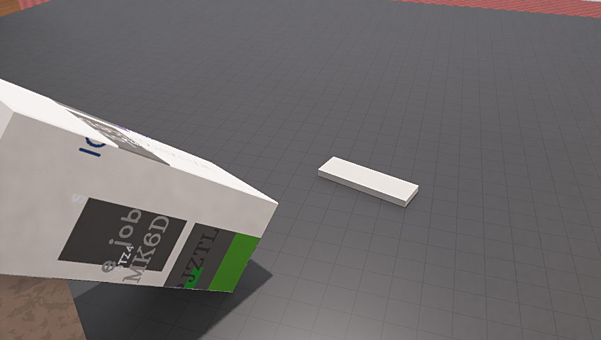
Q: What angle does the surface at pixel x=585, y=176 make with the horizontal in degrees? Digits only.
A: 0
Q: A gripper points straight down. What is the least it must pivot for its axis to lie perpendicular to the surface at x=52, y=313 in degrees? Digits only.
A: 90
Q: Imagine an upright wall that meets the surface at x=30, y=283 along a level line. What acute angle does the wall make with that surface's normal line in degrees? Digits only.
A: 1
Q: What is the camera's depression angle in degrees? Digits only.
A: 32
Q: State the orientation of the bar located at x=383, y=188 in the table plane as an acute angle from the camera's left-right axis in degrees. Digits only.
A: 34
